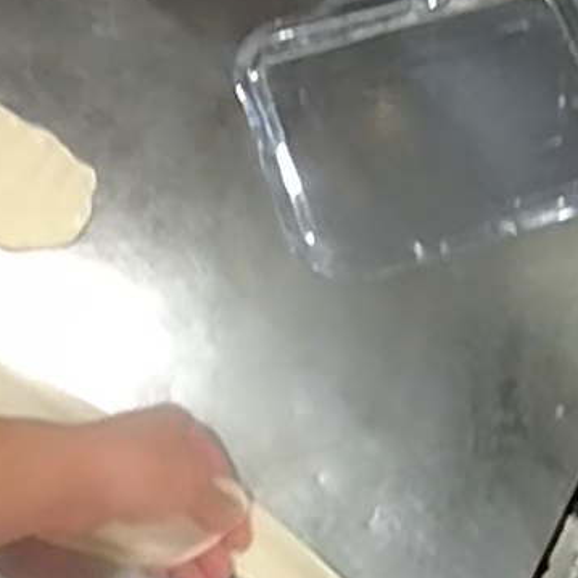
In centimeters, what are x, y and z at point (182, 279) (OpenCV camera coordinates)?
(-6.7, -0.7, 63.4)

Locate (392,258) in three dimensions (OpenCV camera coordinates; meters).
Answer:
(0.065, -0.020, 0.627)

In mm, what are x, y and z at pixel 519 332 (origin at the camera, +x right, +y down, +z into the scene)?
(142, 26, 621)

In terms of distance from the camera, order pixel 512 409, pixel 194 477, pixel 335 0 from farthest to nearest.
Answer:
pixel 335 0 → pixel 512 409 → pixel 194 477

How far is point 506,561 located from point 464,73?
1.030 feet

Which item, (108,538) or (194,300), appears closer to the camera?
(108,538)

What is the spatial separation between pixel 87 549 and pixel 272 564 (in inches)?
4.06

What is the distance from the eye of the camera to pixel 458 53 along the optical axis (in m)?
0.680

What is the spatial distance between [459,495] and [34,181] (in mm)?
326

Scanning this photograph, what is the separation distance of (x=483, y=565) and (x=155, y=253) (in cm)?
27.0

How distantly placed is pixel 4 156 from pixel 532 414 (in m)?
0.367

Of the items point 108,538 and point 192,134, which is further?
point 192,134

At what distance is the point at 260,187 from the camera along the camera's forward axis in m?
0.642

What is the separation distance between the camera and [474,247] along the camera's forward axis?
62.4 cm

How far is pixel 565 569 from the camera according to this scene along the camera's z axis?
4.476 ft

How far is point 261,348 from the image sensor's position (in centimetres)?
62.2

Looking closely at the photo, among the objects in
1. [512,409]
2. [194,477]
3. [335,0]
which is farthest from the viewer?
[335,0]

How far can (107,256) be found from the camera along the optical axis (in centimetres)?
63.5

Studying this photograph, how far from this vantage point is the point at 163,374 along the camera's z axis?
621 millimetres

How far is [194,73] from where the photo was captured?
0.654 meters

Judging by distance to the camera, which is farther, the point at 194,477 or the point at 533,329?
the point at 533,329

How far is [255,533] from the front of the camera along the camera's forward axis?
23.30 inches

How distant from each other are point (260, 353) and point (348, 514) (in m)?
0.107
